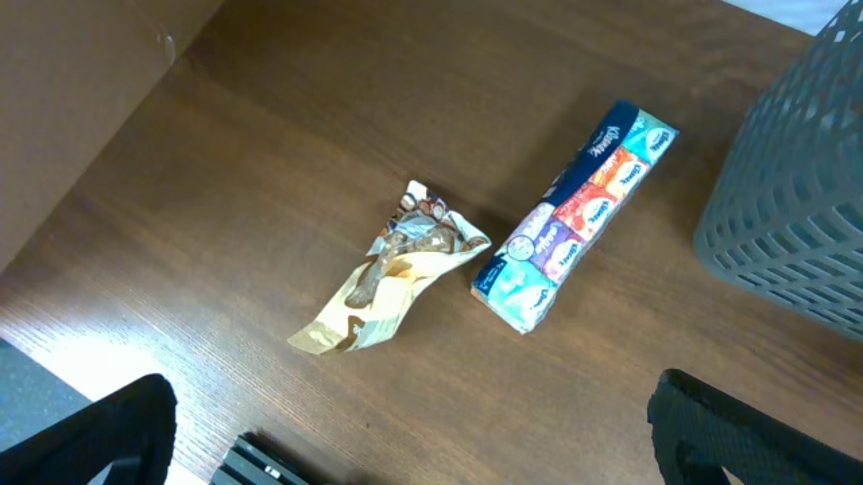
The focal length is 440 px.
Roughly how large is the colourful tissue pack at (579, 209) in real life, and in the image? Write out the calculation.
Actual size ≈ 26.7 cm
Edge pixels: (496, 313), (654, 117)
Size in pixels = √((654 - 496)² + (313 - 117)²) = 252 px
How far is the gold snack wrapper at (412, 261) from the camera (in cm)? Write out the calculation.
Actual size ≈ 17.5 cm
Edge pixels: (343, 350), (452, 210)
Size in pixels = √((452 - 343)² + (350 - 210)²) = 177 px
Distance = focal length × actual size / size in pixels = 440 × 17.5 / 177 = 43.5 cm
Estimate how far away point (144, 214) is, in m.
0.517
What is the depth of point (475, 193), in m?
0.509
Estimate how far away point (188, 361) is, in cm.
46.9
